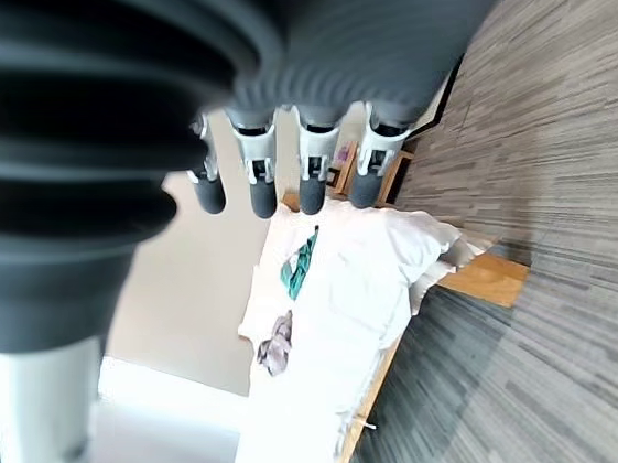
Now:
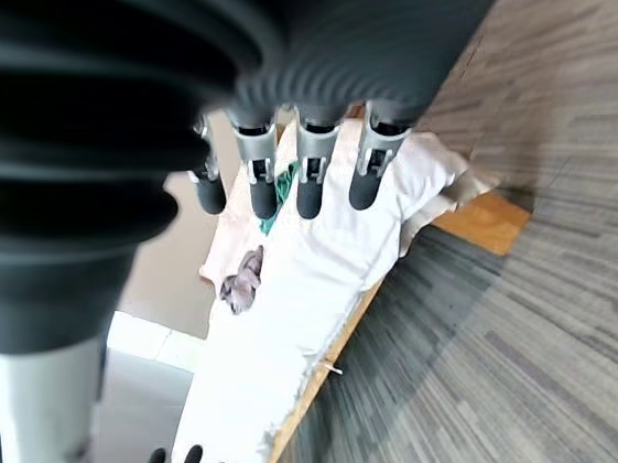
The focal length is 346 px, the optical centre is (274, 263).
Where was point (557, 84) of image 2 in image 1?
[538, 147]
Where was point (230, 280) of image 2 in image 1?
[265, 345]
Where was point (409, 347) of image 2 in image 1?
[439, 399]
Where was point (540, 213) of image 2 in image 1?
[537, 266]
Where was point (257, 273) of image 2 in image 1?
[287, 339]
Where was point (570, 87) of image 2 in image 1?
[549, 150]
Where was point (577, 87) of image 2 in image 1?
[555, 150]
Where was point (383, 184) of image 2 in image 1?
[386, 258]
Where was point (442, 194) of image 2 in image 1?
[440, 260]
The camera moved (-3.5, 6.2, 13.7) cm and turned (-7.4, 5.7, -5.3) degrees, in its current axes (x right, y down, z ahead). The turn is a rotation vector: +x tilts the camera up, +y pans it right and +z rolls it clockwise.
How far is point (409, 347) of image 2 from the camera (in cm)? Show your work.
Match in image 1: (439, 399)
Lens distortion: small
Without the rotation = (439, 399) rotated by (7.4, -5.7, 5.3) degrees = (383, 357)
Shift in x = 383 - 409 = -26 px
Pixels from centre = 383 - 274 = 109 px
Depth = (focal length × move right - pixels from centre × move ahead) / shift = (346 × (-3.5) - 109 × 13.7) / (-26) = (-1211 - 1493.3) / (-26) = -2704.3 / (-26) = 104.0 cm
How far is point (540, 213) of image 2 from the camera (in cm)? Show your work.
Match in image 1: (537, 266)
Lens distortion: small
Without the rotation = (537, 266) rotated by (7.4, -5.7, 5.3) degrees = (488, 244)
Shift in x = 488 - 540 = -52 px
Pixels from centre = 488 - 274 = 214 px
Depth = (focal length × move right - pixels from centre × move ahead) / shift = (346 × (-3.5) - 214 × 13.7) / (-52) = (-1211 - 2931.8) / (-52) = -4142.8 / (-52) = 79.7 cm
